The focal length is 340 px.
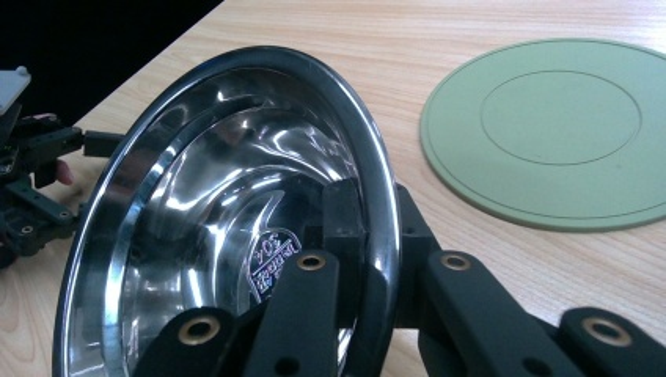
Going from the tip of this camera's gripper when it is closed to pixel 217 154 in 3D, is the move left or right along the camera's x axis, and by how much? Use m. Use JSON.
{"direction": "left", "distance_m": 0.067}

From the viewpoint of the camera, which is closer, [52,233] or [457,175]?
[457,175]

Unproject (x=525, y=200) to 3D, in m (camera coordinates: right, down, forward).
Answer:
(0.104, 0.007, 0.184)

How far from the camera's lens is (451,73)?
262 mm

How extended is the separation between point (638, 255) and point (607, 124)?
80mm

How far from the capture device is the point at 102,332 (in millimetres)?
139

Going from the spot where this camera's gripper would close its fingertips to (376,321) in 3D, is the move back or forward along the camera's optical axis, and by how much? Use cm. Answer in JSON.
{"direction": "back", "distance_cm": 4.2}

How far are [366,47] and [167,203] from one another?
0.786 ft

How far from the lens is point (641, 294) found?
0.481 feet

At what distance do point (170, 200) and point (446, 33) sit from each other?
0.870ft

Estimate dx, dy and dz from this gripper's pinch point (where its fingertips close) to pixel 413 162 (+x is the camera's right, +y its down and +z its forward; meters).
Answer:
(0.045, -0.023, 0.114)

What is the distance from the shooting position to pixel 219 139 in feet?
0.556

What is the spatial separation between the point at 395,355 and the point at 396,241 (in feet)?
0.364

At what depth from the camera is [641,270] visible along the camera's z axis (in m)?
0.152

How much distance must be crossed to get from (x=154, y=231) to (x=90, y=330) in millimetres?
50

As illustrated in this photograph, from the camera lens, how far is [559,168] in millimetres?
188

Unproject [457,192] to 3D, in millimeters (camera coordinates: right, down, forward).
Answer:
(74, 3, 200)

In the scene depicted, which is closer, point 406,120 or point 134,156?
point 134,156

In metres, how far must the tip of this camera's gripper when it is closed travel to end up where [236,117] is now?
0.086

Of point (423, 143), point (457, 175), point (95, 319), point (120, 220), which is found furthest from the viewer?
point (423, 143)

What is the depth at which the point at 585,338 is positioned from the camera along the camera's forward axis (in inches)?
2.04

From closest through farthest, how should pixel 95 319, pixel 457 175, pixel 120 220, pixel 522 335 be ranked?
pixel 522 335
pixel 95 319
pixel 120 220
pixel 457 175

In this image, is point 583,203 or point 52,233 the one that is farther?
point 52,233

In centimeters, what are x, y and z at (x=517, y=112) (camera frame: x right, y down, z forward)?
(12.0, -4.9, 22.0)

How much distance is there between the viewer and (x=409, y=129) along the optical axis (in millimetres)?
245

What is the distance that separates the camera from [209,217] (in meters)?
0.174

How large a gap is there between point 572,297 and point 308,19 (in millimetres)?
374
